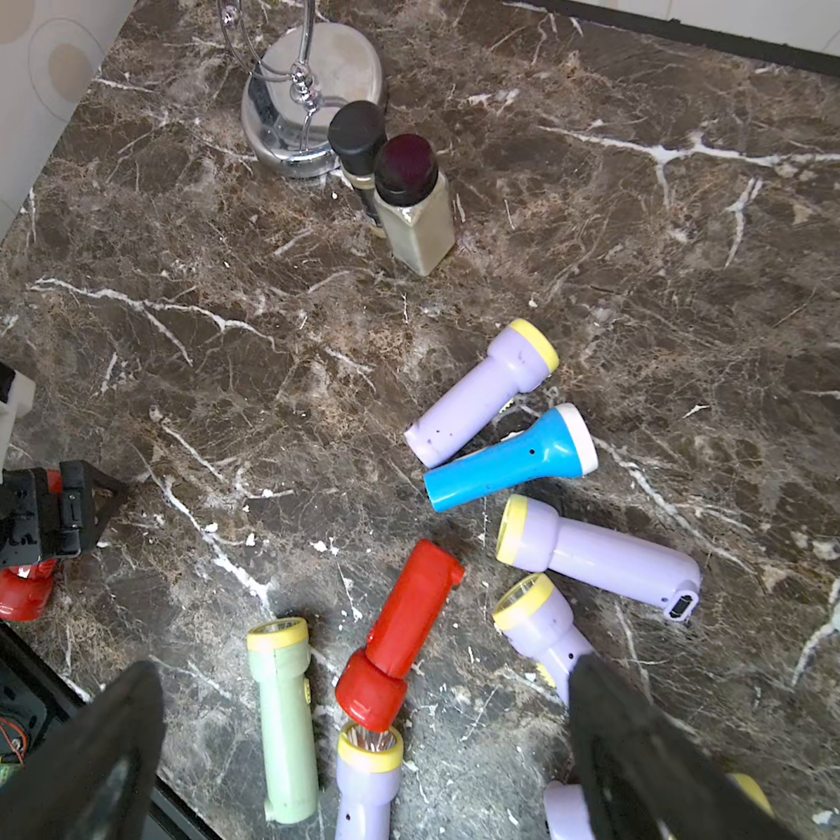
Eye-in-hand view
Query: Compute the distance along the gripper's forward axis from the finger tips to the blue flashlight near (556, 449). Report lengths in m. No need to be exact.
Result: 0.21 metres
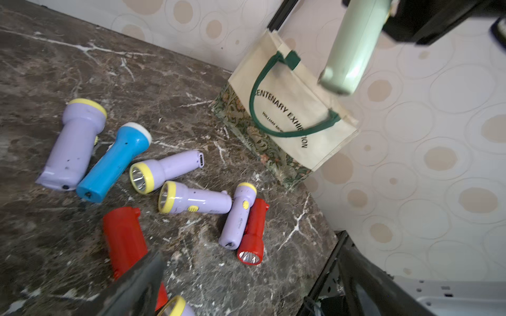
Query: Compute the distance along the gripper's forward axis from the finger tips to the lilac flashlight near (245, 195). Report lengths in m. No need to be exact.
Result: 0.22 metres
